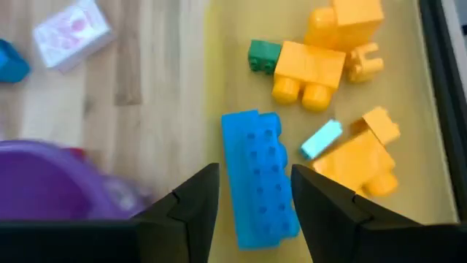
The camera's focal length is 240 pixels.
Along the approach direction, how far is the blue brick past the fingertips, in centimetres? 8.9 cm
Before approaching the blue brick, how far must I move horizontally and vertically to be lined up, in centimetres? 1.3 cm to the right, 5.4 cm down
